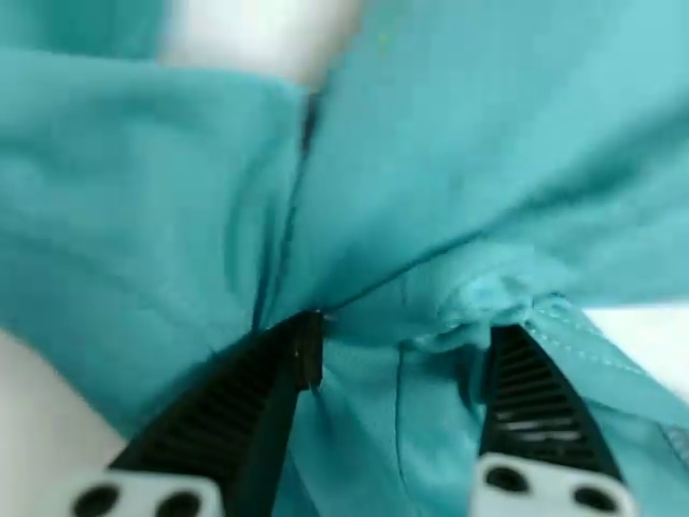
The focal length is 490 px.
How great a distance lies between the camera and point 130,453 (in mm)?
82

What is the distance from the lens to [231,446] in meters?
0.085

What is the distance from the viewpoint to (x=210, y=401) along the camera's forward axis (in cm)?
9.5

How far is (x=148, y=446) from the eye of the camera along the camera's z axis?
0.084 m

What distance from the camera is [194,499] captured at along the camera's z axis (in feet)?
0.238

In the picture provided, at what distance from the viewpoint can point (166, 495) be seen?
2.82 inches

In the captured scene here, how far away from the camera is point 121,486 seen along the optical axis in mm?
73

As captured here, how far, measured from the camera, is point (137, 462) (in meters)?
0.081
